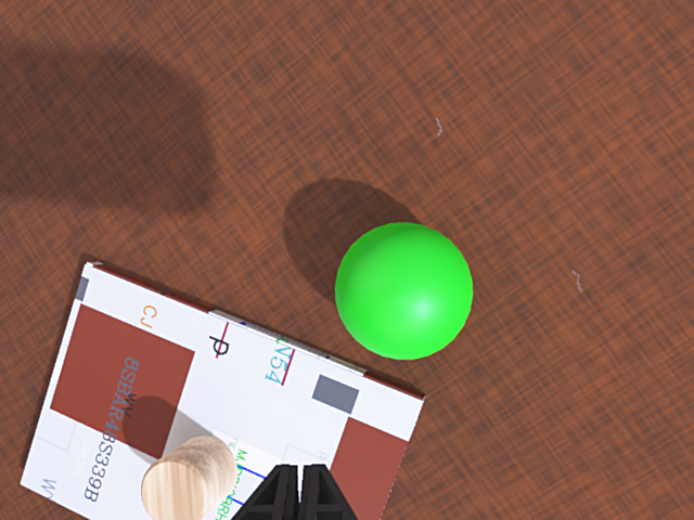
Need depth of the spot at pixel (246, 75) from the camera. In m, please.
I'd estimate 0.298 m.
Give me the range from the camera to the book @ (208, 382). In m, please.
Somewhere near 0.297 m.
Tell me how far into the scene the cylinder @ (189, 480) sits, measured from the camera. In m, please.
0.264 m from the camera.
What is the Euclidean distance between the spot at pixel (548, 485) and the book @ (208, 382)? In m, please.
Just about 0.160 m.
Camera-to-spot at pixel (8, 295) range? In m, please.
Close to 0.333 m.
Which one's nearer, the ball @ (403, 290) or the spot at pixel (77, 465)?
It looks like the ball @ (403, 290) is nearer.
Determine whether the spot at pixel (503, 354) is located at a distance greater than 0.2 m from the camera.
yes
